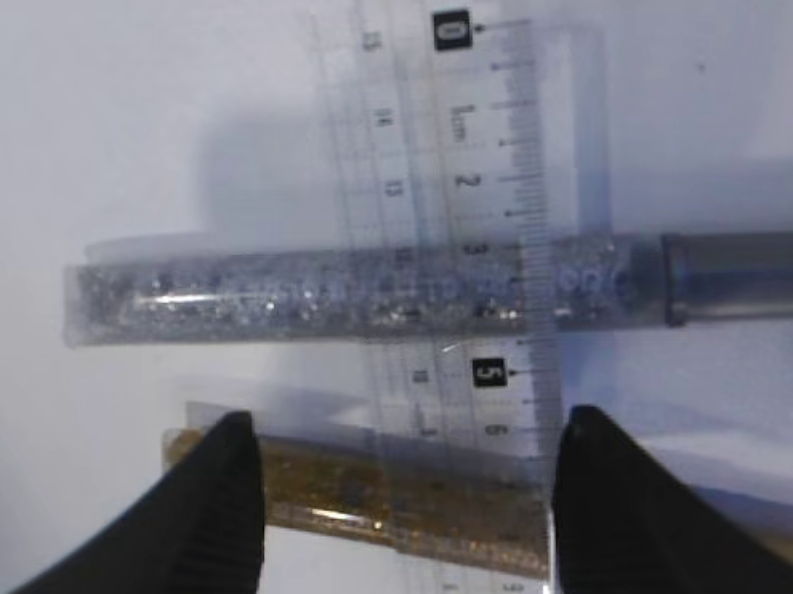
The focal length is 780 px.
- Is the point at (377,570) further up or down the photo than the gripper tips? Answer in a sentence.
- The point at (377,570) is further down in the photo.
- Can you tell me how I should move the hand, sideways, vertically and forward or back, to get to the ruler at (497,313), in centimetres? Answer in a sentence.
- Getting the fingertips onto the ruler at (497,313) requires moving 1.5 cm to the right, 1.6 cm up and 0.9 cm forward.
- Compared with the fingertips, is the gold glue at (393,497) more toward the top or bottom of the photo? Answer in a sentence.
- The gold glue at (393,497) is nearer the bottom of the photo than the fingertips.
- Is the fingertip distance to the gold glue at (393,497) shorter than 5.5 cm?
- Yes.
